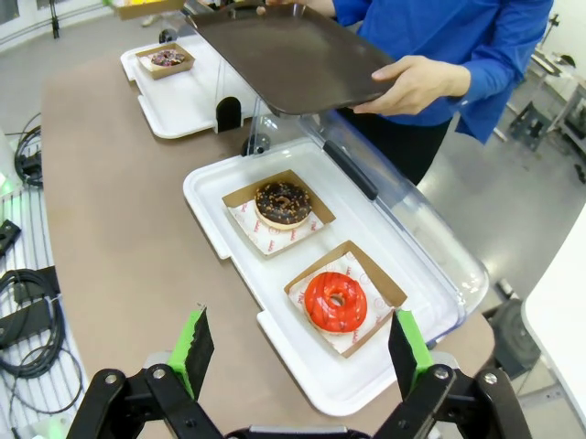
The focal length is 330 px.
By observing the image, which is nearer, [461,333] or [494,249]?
[461,333]

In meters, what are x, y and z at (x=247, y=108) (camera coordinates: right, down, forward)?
(-0.104, -0.267, 0.714)

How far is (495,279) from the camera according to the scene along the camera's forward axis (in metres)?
1.74

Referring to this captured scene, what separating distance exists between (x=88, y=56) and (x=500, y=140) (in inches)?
156.04

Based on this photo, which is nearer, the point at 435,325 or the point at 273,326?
the point at 273,326

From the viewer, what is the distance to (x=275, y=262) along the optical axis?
0.50m

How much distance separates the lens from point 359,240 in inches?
21.81

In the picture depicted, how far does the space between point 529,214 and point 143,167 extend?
105.36 inches

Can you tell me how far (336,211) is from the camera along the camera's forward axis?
58.0 centimetres

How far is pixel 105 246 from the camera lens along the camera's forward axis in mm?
473

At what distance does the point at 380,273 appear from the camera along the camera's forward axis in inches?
19.36

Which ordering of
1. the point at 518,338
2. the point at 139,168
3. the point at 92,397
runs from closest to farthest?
the point at 92,397
the point at 139,168
the point at 518,338

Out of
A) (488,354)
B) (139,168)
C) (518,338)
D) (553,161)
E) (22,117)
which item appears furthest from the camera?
(553,161)

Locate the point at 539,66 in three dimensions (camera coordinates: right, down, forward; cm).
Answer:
(211.9, -137.6, 203.8)

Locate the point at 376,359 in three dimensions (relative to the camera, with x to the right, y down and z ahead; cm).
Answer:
(11.8, 18.9, 43.2)

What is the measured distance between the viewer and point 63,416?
1.348 ft

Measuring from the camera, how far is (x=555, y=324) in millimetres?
542

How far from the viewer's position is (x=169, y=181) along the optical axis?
1.864 ft

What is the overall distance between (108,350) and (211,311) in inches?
6.33

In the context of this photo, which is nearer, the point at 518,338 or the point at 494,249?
the point at 518,338

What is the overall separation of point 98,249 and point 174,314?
0.17m

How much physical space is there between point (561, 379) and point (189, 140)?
0.92 m

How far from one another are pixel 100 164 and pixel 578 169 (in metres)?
4.52
